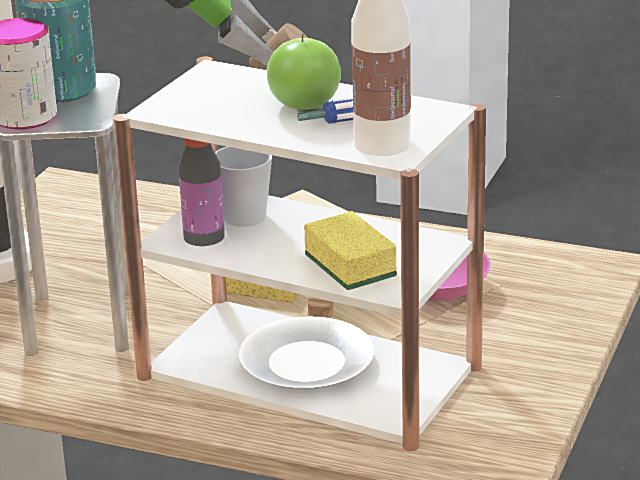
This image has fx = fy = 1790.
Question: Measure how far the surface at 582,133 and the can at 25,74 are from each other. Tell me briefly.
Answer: Somewhere around 8.4 feet.

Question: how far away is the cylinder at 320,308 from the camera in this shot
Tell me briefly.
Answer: Estimated at 7.3 feet.

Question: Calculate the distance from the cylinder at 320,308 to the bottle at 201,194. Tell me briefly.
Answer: Straight line: 0.9 feet.

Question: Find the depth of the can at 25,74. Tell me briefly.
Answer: That's 6.6 feet.

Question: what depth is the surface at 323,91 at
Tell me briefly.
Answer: That's 6.4 feet.

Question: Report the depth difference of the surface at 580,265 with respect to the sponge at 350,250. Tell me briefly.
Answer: Depth difference is 1.3 feet.

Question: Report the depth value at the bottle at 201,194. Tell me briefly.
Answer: Estimated at 6.6 feet.

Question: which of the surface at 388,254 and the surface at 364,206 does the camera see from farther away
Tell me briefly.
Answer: The more distant is the surface at 364,206.

